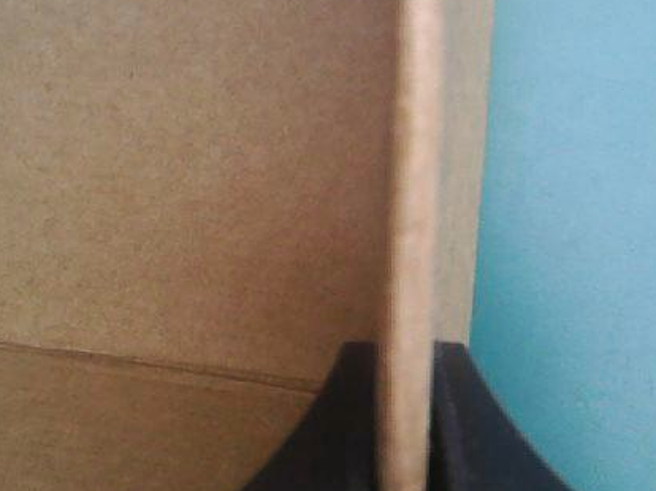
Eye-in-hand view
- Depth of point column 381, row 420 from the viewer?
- The image puts point column 381, row 420 at a depth of 9.4 cm.
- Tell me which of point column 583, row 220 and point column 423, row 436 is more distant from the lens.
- Checking point column 583, row 220 against point column 423, row 436, the farther from the camera turns out to be point column 583, row 220.
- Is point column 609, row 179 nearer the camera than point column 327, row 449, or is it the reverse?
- Out of point column 609, row 179 and point column 327, row 449, closest to the camera is point column 327, row 449.
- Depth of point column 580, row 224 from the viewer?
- The distance between the lens and point column 580, row 224 is 27.0 cm.
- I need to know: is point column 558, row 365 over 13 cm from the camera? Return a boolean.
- True
